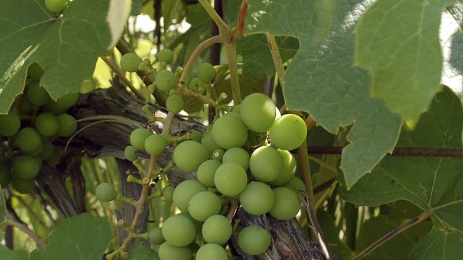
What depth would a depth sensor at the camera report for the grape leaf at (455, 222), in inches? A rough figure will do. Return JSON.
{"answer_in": 15}
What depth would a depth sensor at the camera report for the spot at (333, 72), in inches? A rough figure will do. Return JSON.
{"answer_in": 12}
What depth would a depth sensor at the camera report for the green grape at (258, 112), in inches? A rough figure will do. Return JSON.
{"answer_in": 13}
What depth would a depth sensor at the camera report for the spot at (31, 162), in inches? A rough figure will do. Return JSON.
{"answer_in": 16}
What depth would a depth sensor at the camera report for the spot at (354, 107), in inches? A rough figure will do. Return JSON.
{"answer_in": 12}
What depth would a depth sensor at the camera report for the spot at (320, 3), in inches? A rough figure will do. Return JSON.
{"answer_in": 13}
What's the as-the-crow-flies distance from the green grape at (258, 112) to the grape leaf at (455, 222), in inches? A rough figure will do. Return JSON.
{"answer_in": 4}
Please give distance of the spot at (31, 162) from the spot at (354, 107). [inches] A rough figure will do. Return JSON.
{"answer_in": 7}
